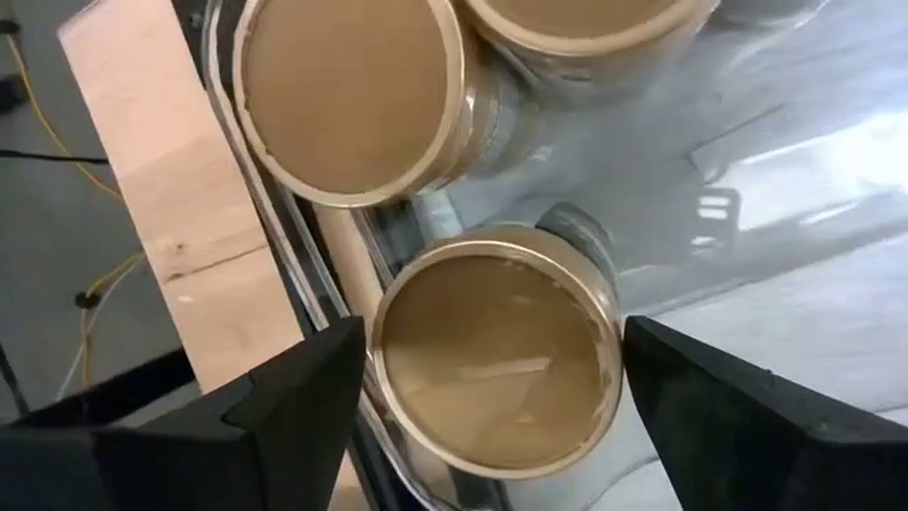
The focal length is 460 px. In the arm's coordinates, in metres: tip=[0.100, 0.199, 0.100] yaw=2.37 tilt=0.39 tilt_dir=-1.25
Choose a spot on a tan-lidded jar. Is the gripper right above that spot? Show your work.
Tan-lidded jar: at (497, 356)
Spot straight below the gripper: (499, 339)
Gap right in the image ≈ 0.001 m
Gap up in the image ≈ -0.002 m
Image right, in the arm's axes = (cos(yaw), sin(yaw)) = (cos(2.37), sin(2.37)) = (-0.717, 0.697)
Image up, in the arm's axes = (-sin(yaw), cos(yaw)) = (-0.697, -0.717)
Move = gap right · image right + gap up · image up = 0.001 · (-0.717, 0.697) + (-0.002) · (-0.697, -0.717) = (0.001, 0.002) m
Goal = tip + move = (0.100, 0.199) + (0.001, 0.002) = (0.101, 0.201) m
Distance to move = √(0.001² + 0.002²) = 0.002 m
Lined up (within 0.02 m)? 0.002 < 0.02, so yes
